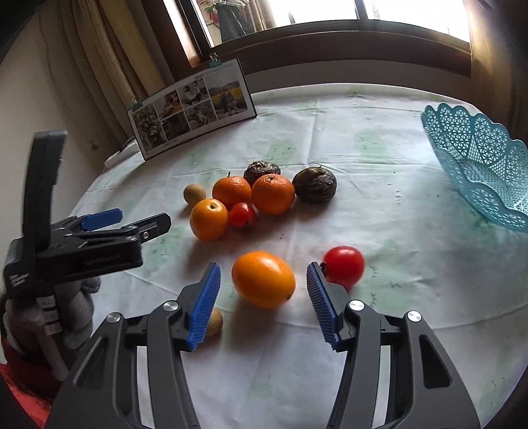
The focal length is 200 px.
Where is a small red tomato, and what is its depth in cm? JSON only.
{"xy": [242, 214], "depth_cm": 17.3}
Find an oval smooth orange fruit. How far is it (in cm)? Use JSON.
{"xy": [263, 279], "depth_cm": 11.5}
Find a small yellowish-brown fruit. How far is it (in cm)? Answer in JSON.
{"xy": [215, 322], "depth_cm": 12.2}
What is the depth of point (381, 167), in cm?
19.2
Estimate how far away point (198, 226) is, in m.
0.170
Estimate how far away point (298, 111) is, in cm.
34.8
